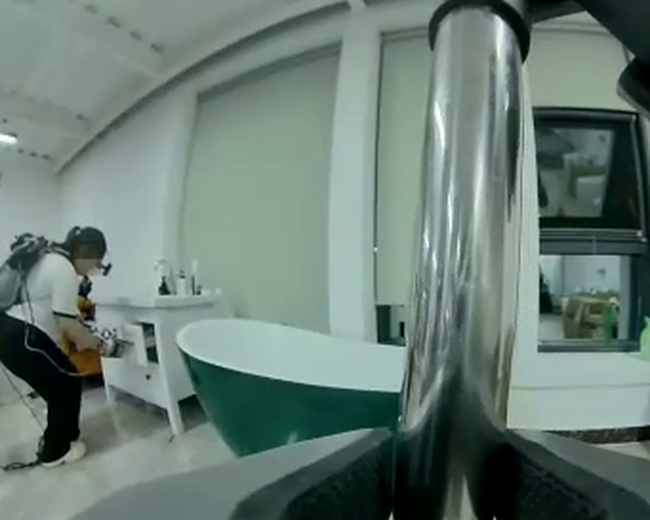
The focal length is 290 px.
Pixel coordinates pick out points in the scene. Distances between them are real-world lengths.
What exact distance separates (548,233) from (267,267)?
70.41 inches

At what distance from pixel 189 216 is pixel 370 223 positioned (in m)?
1.670

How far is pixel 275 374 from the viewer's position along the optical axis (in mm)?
1403

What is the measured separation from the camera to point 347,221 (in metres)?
1.613

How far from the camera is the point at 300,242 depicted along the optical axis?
1.940 metres

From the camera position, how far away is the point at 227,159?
237.3cm

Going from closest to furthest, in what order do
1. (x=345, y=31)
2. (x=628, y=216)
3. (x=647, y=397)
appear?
(x=647, y=397) → (x=628, y=216) → (x=345, y=31)

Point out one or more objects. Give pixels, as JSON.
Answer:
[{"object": "vacuum wand", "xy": [466, 261]}]

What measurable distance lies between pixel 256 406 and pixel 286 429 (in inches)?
5.03

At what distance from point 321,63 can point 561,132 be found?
1.739 meters

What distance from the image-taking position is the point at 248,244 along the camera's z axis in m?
2.164

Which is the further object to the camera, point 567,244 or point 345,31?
point 345,31

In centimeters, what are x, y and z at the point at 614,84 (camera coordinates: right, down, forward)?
(159.7, -117.4, 102.0)

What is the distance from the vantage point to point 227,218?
2.298 m

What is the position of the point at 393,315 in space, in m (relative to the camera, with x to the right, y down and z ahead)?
(0.461, 0.384, 1.948)

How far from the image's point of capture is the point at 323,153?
191.3cm

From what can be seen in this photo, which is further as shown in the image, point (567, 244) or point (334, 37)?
point (334, 37)

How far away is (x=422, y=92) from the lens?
1615 mm
